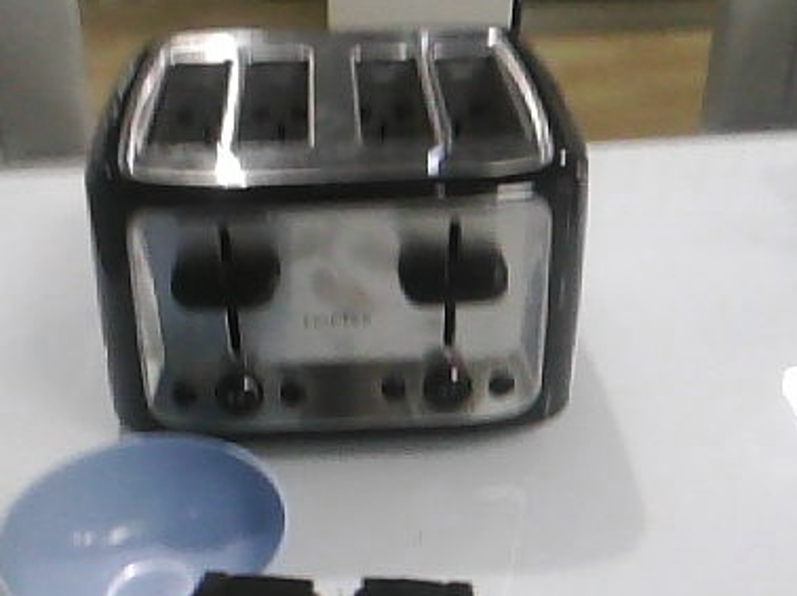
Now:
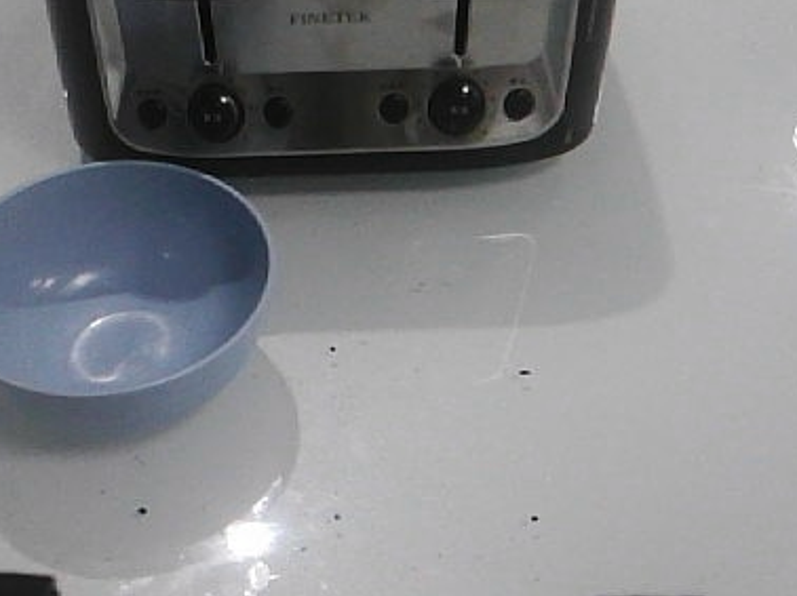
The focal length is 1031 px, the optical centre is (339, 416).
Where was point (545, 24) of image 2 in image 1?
[519, 324]
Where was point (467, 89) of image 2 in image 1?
[455, 376]
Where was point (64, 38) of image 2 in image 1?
[114, 335]
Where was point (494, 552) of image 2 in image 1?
out of view
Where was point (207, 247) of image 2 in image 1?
[229, 507]
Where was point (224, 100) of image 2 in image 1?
[247, 385]
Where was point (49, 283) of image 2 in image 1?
[89, 539]
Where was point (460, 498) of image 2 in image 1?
out of view
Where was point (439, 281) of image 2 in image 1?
[435, 537]
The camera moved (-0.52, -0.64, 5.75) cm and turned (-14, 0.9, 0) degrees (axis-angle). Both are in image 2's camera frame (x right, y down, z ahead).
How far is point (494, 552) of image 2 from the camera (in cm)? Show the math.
Match in image 1: out of view, so can't triangulate
Estimated depth ≈ 40.2 cm
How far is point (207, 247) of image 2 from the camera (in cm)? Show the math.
Match in image 1: (229, 507)
Lens distortion: small
Without the rotation = (229, 507) rotated by (14, -0.9, 0) degrees = (212, 253)
Disparity in y = 253 - 247 = 6 px, too small to triangulate
Estimated depth ≈ 47.4 cm
